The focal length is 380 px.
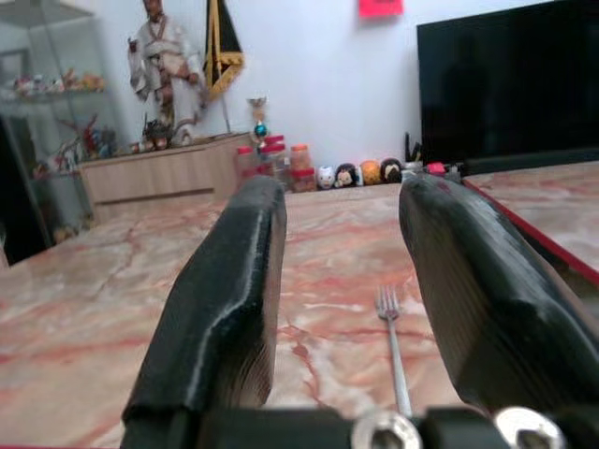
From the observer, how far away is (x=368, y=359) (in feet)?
1.122

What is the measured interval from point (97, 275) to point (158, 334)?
0.692 meters

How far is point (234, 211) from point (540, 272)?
5.5 cm

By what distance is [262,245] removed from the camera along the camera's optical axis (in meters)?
0.067

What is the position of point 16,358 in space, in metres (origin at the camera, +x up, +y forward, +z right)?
(-0.155, 0.434, -0.327)

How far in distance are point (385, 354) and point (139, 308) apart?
33.8 centimetres

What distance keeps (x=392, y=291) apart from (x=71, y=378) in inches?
14.09

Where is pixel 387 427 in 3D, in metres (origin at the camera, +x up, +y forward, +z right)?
(-0.027, 0.051, 0.012)

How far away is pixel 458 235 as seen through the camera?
0.223ft

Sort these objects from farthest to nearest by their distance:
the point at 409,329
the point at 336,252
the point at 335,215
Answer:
the point at 335,215 > the point at 336,252 > the point at 409,329

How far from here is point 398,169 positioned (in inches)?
69.65

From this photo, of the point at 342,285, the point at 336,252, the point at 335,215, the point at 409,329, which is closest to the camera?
the point at 409,329

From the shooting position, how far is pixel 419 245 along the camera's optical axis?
0.086 m

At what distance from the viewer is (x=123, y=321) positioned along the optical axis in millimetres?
483

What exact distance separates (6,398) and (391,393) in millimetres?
362

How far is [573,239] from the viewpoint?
1.711 feet

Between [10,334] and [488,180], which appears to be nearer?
[10,334]

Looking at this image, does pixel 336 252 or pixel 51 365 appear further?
pixel 336 252

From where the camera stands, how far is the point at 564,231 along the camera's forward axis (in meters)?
0.555

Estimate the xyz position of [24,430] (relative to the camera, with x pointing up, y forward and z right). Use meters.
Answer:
(-0.173, 0.318, -0.232)

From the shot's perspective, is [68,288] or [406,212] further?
[68,288]

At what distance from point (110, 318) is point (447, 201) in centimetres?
51.9

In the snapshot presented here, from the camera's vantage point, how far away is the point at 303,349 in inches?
14.57
